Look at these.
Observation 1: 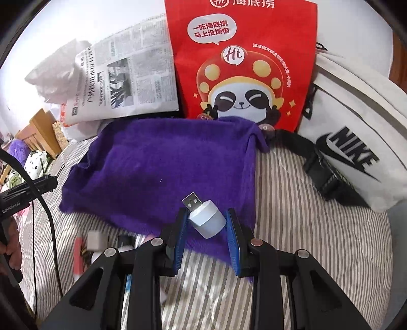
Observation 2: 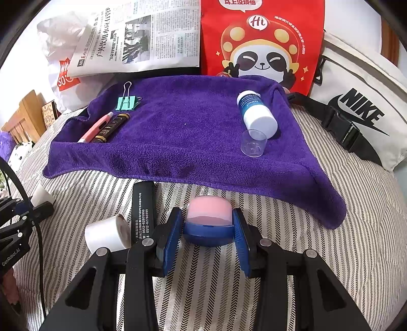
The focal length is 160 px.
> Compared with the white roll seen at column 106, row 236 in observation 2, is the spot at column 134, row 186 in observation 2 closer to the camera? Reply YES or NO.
NO
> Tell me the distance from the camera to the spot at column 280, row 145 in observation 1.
27.4 cm
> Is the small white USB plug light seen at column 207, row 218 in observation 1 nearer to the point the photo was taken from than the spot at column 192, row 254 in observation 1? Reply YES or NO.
YES
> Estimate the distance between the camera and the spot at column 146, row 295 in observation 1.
4.2 cm
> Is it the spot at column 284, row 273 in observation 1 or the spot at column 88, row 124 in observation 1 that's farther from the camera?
the spot at column 88, row 124 in observation 1
